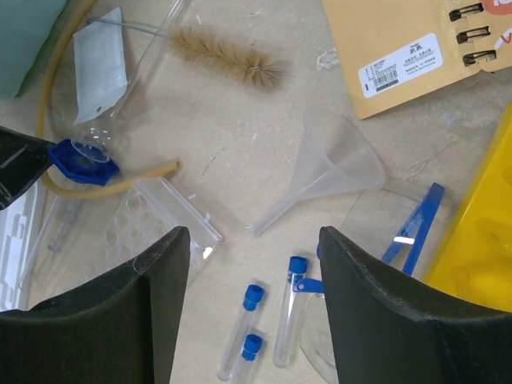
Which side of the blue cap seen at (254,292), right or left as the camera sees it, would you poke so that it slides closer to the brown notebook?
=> Left.
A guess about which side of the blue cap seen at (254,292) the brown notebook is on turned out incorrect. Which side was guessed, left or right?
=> Left.
